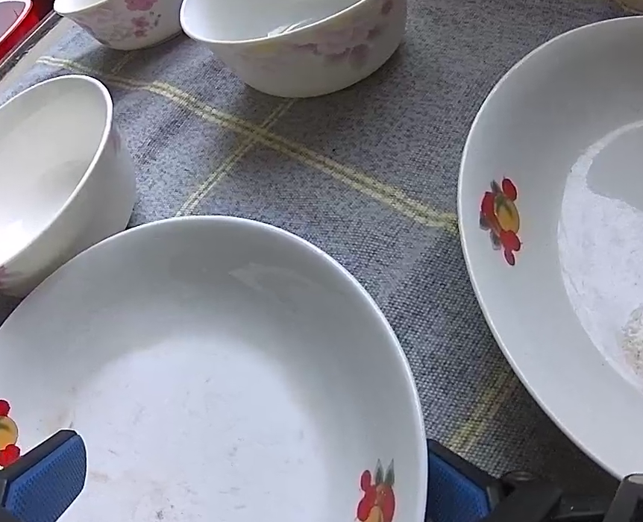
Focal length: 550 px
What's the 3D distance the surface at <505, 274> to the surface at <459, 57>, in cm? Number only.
13
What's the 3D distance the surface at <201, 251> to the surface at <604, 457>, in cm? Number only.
14
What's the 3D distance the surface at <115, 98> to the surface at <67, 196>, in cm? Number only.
8
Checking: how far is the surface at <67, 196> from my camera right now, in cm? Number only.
26
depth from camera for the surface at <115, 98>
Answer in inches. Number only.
12
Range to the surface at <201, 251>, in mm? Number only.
187
